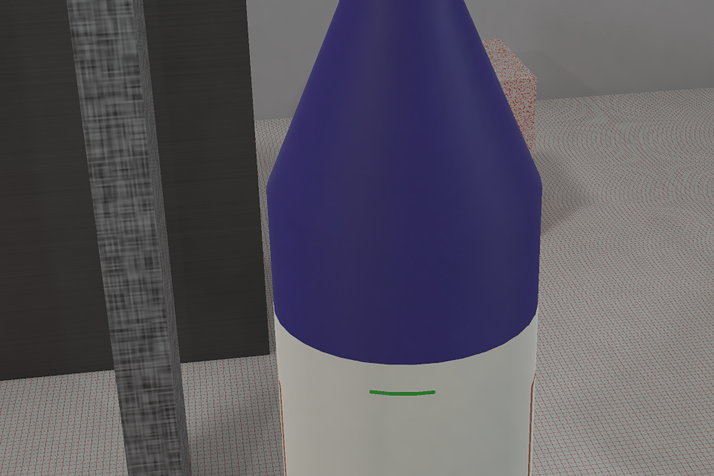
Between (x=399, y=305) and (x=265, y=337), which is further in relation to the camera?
(x=265, y=337)

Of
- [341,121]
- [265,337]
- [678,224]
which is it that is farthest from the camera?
[678,224]

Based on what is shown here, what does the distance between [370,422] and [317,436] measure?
0.020 meters

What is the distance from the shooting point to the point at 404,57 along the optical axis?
30.3 centimetres

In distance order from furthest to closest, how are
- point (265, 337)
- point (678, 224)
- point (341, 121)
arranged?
point (678, 224)
point (265, 337)
point (341, 121)

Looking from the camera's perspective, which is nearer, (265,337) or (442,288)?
(442,288)

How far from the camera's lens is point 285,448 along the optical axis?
0.364m

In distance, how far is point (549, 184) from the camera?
2919 mm

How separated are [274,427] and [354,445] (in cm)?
170.5

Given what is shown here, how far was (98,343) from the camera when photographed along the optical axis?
2165mm

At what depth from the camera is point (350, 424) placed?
332mm

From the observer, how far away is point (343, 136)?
30.9 cm

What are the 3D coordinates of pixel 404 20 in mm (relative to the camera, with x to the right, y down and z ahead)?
(12, -54, 303)

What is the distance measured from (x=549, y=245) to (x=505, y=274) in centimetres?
232.1

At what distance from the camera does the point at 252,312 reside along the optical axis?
2.183 meters

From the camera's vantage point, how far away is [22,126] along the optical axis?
1.983 m

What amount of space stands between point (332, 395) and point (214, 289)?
1840mm

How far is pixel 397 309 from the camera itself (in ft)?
1.027

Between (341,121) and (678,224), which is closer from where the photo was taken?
(341,121)

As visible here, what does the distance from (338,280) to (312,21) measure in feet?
9.990

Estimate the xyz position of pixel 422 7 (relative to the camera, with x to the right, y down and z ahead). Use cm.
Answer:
(1.6, -5.7, 30.3)

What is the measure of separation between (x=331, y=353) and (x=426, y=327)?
28mm

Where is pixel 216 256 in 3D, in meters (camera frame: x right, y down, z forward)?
(-0.243, 0.032, 2.128)
